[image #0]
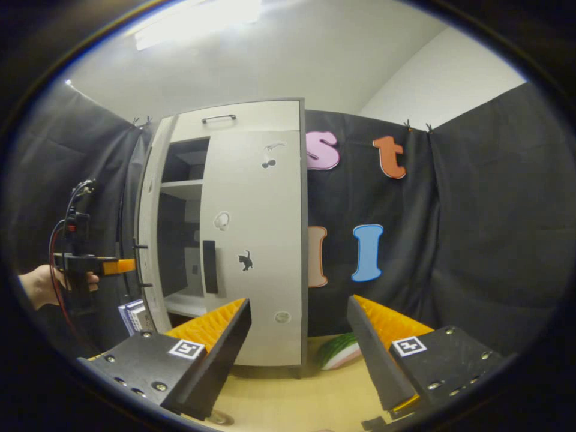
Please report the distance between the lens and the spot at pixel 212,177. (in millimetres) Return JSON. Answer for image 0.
{"estimate_mm": 484}
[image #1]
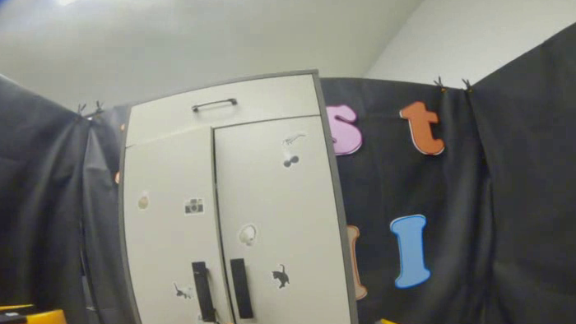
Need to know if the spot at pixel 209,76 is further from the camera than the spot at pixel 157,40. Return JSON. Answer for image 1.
{"estimate": true}
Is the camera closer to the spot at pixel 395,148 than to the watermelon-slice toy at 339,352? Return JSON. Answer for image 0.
{"estimate": false}
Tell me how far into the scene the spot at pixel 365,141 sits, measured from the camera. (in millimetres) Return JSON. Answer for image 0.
{"estimate_mm": 883}
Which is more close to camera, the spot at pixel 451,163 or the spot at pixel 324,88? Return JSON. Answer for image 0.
{"estimate": "spot at pixel 451,163"}
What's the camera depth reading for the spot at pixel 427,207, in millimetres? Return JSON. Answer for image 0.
{"estimate_mm": 836}
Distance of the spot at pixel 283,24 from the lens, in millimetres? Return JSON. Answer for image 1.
{"estimate_mm": 1996}
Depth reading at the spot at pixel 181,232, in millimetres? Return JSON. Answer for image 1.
{"estimate_mm": 523}
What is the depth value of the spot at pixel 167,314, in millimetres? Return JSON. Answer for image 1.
{"estimate_mm": 452}
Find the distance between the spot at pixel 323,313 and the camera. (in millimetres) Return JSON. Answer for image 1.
{"estimate_mm": 465}
